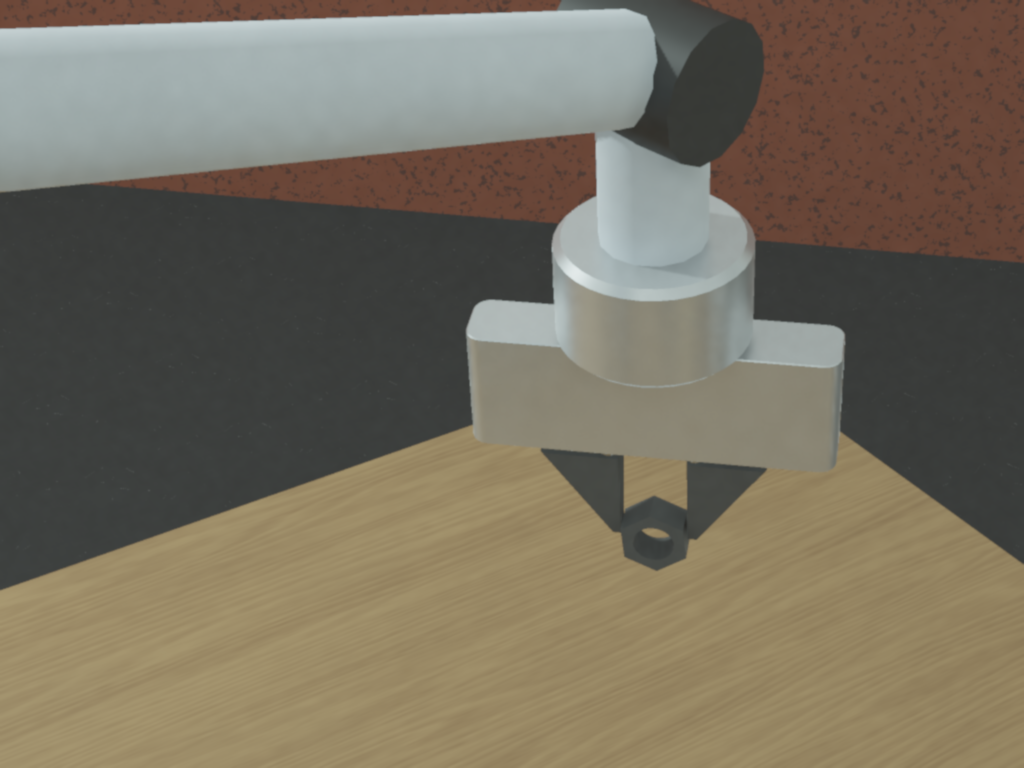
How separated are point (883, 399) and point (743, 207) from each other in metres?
0.423

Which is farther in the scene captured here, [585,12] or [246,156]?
[585,12]

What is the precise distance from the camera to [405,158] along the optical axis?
2966 millimetres

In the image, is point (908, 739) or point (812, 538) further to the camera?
point (812, 538)

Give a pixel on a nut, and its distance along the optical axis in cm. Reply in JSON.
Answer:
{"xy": [654, 547], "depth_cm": 88.5}

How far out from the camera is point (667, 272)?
30.34 inches

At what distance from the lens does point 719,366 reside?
2.590 feet

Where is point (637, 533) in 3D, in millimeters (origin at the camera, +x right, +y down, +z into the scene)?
(52, 62, 885)

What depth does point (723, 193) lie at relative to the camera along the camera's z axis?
115.84 inches

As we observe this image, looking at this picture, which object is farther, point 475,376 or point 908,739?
point 908,739

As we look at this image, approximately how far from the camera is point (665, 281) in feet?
2.514

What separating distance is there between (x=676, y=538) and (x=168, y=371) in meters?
1.842

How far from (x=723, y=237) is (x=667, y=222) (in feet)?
0.107

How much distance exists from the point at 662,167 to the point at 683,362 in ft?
0.247

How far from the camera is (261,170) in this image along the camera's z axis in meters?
3.001

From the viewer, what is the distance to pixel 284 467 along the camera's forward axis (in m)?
2.483

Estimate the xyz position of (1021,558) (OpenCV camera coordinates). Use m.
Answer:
(0.566, 0.194, 2.388)

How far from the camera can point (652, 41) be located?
717mm
